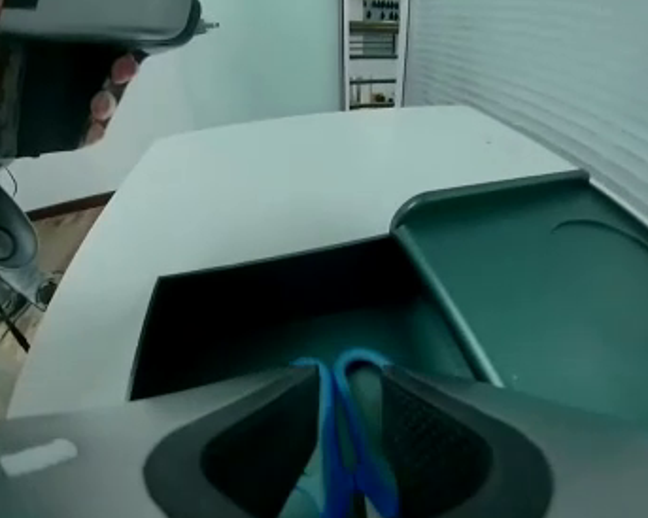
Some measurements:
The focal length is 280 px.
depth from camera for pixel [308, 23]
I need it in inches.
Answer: Maybe 51.4 in.
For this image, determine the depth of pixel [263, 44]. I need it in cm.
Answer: Depth: 130.3 cm.
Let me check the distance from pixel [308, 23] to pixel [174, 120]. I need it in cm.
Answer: About 94.3 cm apart.
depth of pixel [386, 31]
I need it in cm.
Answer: 179.1 cm from the camera.
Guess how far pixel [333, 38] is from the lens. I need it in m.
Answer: The depth is 1.416 m.
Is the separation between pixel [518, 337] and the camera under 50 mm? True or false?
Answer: false
